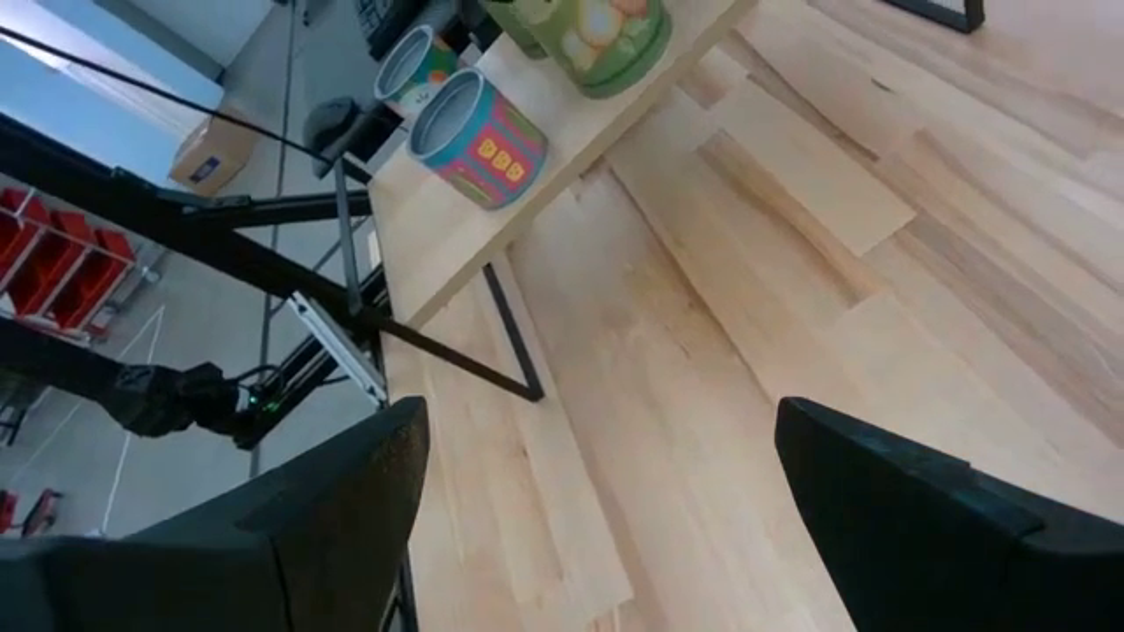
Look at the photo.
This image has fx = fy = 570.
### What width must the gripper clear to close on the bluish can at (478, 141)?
roughly 7.9cm

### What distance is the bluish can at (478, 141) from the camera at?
Roughly 32.2cm.

